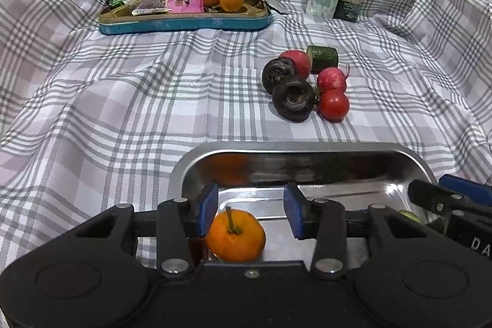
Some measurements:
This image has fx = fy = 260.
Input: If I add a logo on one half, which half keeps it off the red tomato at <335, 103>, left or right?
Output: left
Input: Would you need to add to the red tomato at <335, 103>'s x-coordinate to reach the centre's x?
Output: no
